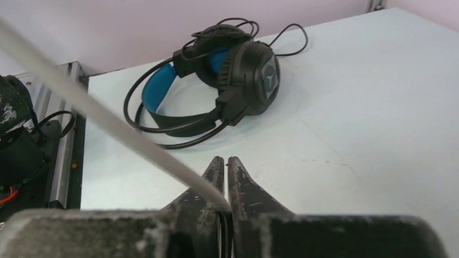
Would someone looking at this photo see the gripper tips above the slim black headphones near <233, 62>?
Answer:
No.
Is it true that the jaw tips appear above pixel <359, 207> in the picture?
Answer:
Yes.
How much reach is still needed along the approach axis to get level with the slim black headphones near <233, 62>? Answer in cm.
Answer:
21.9 cm in the pointing direction.
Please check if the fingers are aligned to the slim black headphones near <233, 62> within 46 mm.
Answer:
No
